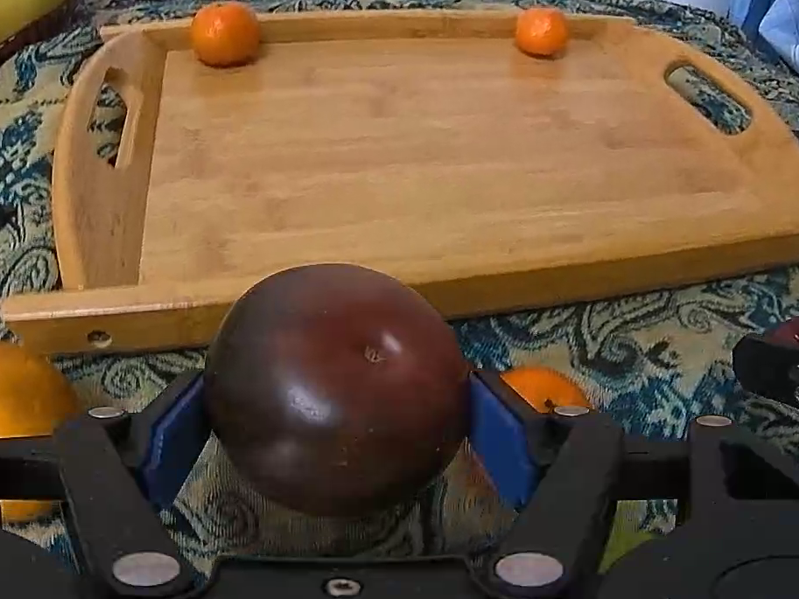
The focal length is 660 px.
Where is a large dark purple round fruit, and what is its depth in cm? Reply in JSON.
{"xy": [337, 391], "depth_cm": 12.5}
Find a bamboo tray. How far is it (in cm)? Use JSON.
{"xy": [400, 142], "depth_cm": 31.4}
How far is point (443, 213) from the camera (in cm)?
27.1
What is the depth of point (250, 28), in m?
0.371
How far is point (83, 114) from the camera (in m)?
0.268
